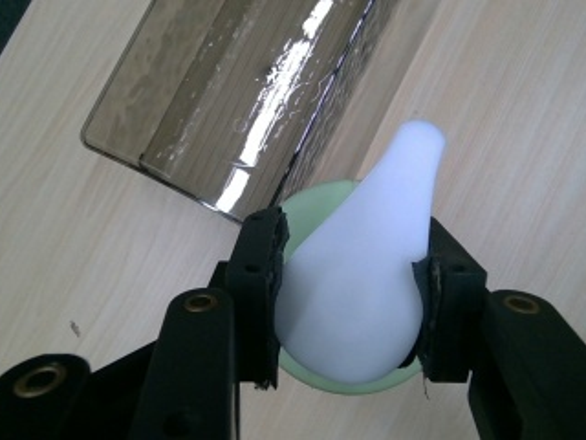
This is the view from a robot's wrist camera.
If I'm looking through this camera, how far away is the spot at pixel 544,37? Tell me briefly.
The depth of the spot at pixel 544,37 is 32.3 cm.
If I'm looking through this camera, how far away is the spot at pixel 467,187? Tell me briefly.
The depth of the spot at pixel 467,187 is 31.8 cm.
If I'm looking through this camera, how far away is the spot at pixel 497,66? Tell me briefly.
The depth of the spot at pixel 497,66 is 32.6 cm.
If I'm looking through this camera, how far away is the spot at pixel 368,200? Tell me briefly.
The depth of the spot at pixel 368,200 is 9.4 cm.
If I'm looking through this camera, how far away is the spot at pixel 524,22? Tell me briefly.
The depth of the spot at pixel 524,22 is 32.7 cm.
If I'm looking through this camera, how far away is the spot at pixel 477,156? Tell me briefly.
The depth of the spot at pixel 477,156 is 32.0 cm.
